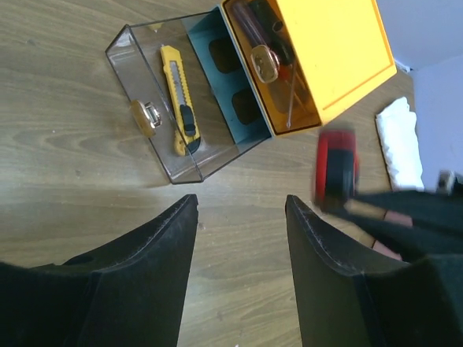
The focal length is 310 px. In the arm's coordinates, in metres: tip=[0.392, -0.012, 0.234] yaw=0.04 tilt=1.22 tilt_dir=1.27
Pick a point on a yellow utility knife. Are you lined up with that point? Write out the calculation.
Yellow utility knife: pixel (172, 59)
Where the gripper would land, going straight down: (103, 214)
Gap right in the picture ≈ 0.051 m
Gap up in the picture ≈ 0.178 m
Picture right, in the arm's axes = (cos(yaw), sin(yaw)) = (cos(0.04), sin(0.04)) = (0.999, 0.040)
Picture up, in the arm's axes = (-sin(yaw), cos(yaw)) = (-0.040, 0.999)
Move = gap right · picture right + gap up · picture up = 0.051 · (0.999, 0.040) + 0.178 · (-0.040, 0.999) = (0.044, 0.180) m
New position = tip + move = (0.392, -0.012) + (0.044, 0.180) = (0.436, 0.168) m
Length of the move = √(0.044² + 0.180²) = 0.185 m
Lined up (within 0.02 m)? 0.185 ≥ 0.02, so no
